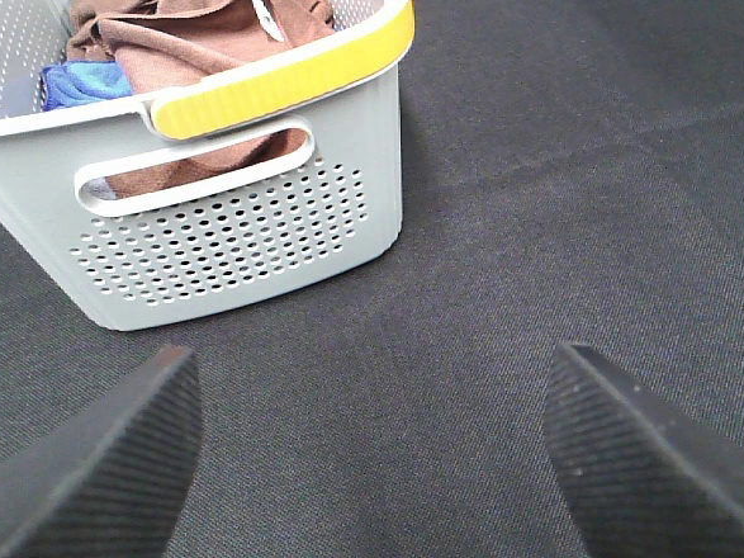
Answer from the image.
Operator: Test item: indicate whether the small white tag @ [269, 15] is located left or right of the gripper.
Robot: left
Operator: How far up or down in the gripper frame must the TCP shift to be aligned with the small white tag @ [269, 15], in centimeters? A rough figure will do.
Robot: 5 cm up
Operator: How much more forward travel do the fingers need to be level with the blue cloth @ [89, 80], in centimeters? A rough figure will do.
Robot: 39 cm
Operator: how far forward must the claw go to be level with the small white tag @ [269, 15]
[centimeters] A rough figure will do.
Robot: 44 cm
Operator: teleop check: sideways distance from claw to the blue cloth @ [89, 80], in centimeters? A rough figure will do.
Robot: 21 cm to the left
